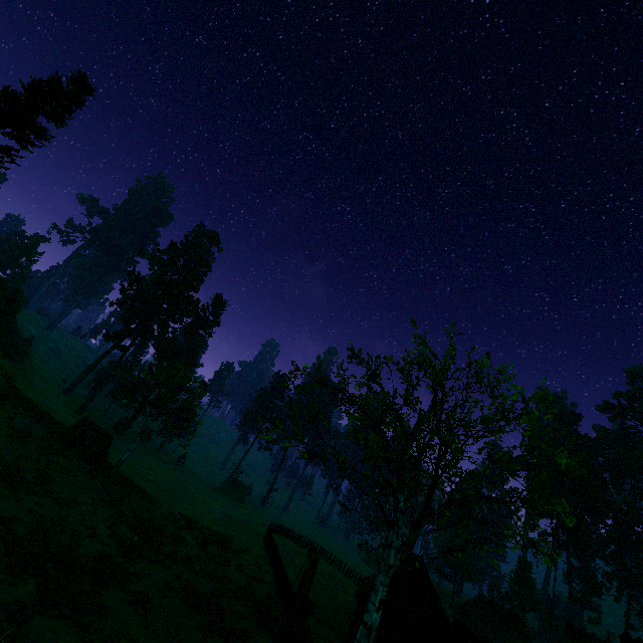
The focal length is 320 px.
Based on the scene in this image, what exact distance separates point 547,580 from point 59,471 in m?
89.9

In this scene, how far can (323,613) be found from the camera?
31281mm

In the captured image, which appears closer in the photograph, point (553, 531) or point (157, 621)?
point (157, 621)

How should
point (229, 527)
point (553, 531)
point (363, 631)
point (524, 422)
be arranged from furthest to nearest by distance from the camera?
point (553, 531) > point (229, 527) > point (363, 631) > point (524, 422)

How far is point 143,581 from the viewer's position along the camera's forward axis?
1530 centimetres

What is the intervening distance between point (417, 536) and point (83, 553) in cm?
1525

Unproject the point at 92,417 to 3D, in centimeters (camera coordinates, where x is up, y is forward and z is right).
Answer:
(-1632, 5469, -3888)

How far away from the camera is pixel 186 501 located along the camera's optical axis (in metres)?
40.2

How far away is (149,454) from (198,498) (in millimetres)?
20205

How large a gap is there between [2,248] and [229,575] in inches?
3516

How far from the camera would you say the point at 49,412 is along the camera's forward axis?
30516 millimetres

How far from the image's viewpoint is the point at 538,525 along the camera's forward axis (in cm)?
5638

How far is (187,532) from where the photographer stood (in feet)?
83.5

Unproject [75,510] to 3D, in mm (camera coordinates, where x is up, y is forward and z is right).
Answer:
(-10612, 18016, -13765)

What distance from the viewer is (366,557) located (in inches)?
2820

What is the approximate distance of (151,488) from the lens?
117 ft

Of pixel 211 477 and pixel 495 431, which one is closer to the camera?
pixel 495 431

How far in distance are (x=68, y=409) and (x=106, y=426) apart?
45.2ft

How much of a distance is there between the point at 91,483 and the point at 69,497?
3681mm

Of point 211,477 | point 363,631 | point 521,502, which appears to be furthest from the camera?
point 211,477

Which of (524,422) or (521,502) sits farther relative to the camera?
(521,502)

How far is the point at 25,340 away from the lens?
53.9 metres

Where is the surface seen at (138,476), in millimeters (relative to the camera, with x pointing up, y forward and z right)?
(-17683, 36625, -20888)
